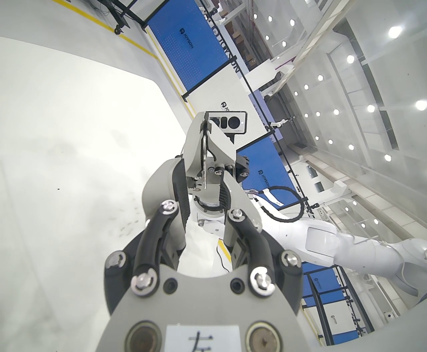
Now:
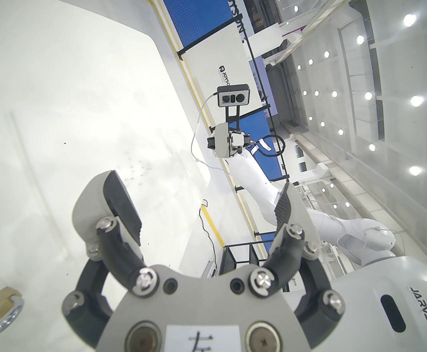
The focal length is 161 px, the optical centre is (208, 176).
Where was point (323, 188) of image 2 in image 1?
[346, 207]
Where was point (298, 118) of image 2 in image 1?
[304, 139]
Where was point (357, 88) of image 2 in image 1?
[357, 103]
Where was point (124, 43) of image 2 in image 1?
[129, 89]
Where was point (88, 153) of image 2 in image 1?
[86, 199]
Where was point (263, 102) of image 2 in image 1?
[268, 129]
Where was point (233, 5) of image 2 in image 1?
[227, 51]
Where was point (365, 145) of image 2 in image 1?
[380, 156]
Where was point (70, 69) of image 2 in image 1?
[71, 115]
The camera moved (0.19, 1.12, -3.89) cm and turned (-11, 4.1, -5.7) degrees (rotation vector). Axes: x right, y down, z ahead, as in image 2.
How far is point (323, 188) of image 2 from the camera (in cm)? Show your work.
In image 1: (346, 207)
Lens distortion: too large to triangulate
Depth ≈ 569.4 cm
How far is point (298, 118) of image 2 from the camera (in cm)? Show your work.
In image 1: (304, 139)
Lens distortion: small
Without the rotation = (304, 139) rotated by (11, -4.1, 5.7) degrees = (299, 117)
Parallax in x = 299 − 298 = 1 px, too small to triangulate
Depth ≈ 709.2 cm
